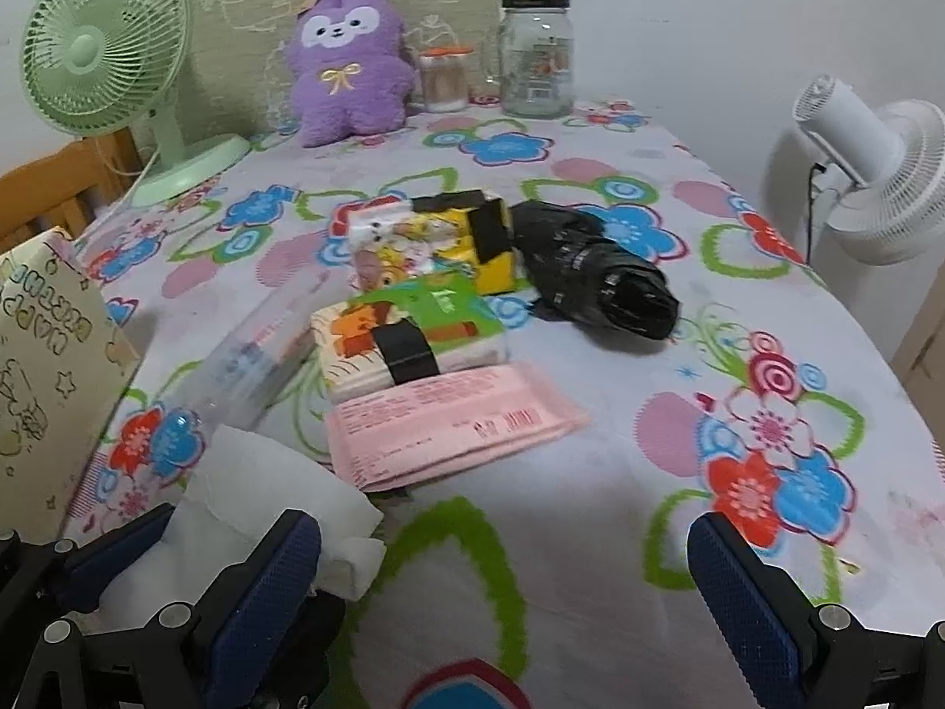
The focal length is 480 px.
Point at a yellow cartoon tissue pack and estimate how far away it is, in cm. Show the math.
Location: (457, 231)
Edges: (351, 255), (510, 239)
Apparent size = √((510 - 351)² + (255 - 239)²) = 160 px
Real size ≈ 7.2 cm
Depth = focal length × real size / apparent size = 480 × 7.2 / 160 = 21.6 cm
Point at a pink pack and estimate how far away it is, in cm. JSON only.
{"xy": [414, 432], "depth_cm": 16.1}
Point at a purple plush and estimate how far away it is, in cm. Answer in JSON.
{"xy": [354, 81], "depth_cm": 40.5}
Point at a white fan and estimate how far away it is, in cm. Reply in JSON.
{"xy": [876, 220], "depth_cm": 45.4}
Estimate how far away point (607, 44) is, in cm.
50.3
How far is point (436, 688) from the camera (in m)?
0.114
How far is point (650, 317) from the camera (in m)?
0.176
